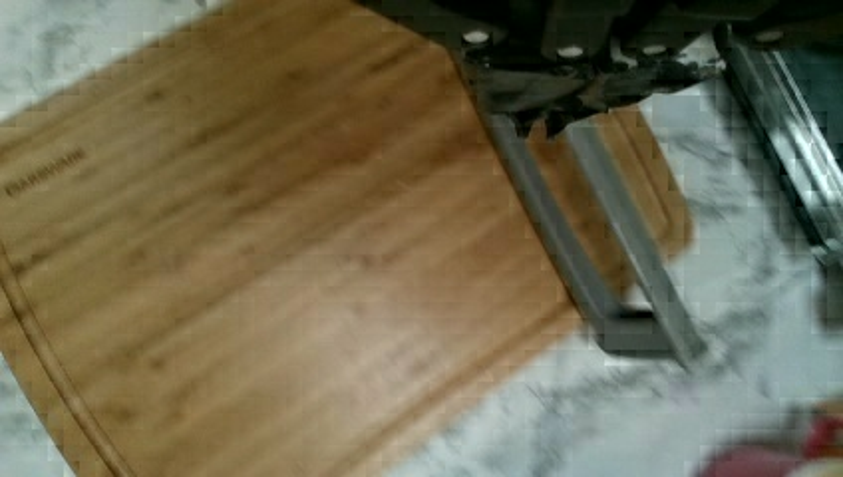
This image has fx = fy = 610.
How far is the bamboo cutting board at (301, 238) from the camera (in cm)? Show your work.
Physical size ≈ 31.8 cm
Edge pixels: (22, 383), (486, 143)
Size in the image = √((486 - 22)² + (383 - 143)²) = 522 px
Depth = focal length × physical size / size in the image = 610 × 31.8 / 522 = 37.2 cm
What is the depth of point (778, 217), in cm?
45.8
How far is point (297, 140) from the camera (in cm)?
39.6
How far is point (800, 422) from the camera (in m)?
0.436
